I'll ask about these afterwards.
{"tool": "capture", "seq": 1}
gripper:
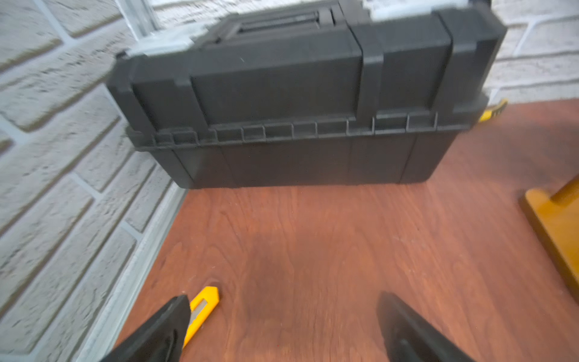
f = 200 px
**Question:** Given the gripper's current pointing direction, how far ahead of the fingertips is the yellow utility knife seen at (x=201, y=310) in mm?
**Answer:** 80

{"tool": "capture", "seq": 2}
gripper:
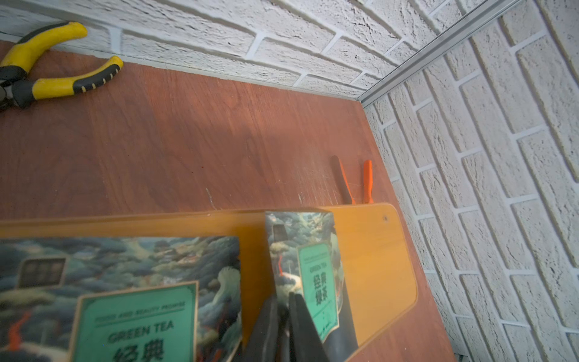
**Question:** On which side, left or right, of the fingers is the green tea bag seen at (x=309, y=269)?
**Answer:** right

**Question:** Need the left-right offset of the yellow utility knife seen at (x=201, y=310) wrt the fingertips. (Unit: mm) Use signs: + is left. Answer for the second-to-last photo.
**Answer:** 93

